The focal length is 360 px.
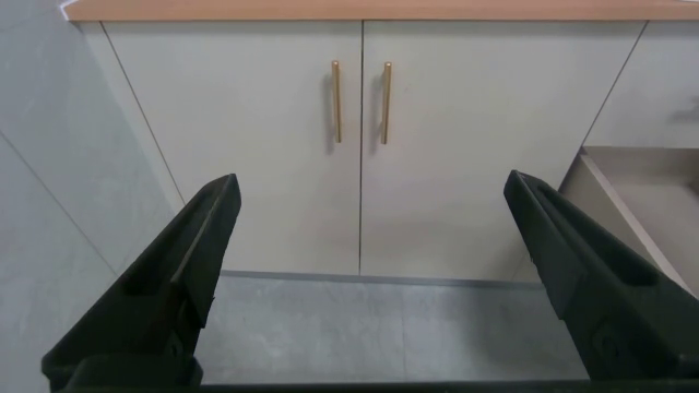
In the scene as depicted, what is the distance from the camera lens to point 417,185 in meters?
0.744

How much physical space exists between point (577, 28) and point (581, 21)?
0.011 metres

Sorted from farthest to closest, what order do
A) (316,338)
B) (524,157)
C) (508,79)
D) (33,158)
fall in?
(316,338) > (524,157) > (508,79) > (33,158)

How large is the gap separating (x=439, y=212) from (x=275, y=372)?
578mm

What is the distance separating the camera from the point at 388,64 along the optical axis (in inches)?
21.41

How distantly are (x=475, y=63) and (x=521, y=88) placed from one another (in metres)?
0.096

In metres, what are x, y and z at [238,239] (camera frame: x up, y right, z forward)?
(-0.086, -0.274, 0.882)

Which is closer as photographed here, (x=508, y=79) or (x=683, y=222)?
(x=508, y=79)

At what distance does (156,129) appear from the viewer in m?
0.669

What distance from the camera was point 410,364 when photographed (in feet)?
2.986

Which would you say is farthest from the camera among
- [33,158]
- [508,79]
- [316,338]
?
[316,338]

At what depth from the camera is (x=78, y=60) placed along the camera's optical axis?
546 mm

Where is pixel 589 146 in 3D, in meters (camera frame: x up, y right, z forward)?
(0.112, 0.460, 0.666)

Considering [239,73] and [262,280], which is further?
[262,280]

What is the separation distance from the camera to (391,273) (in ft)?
3.179

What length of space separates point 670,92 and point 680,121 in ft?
0.262

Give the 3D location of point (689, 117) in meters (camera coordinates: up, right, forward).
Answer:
(0.159, 0.612, 0.619)

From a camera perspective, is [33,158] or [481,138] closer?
[33,158]

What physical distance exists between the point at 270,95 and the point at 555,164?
0.563m

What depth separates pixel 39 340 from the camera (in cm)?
50.0

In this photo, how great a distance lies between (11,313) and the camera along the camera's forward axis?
1.502 feet

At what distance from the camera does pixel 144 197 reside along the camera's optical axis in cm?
71.8

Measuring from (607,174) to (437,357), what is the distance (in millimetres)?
592
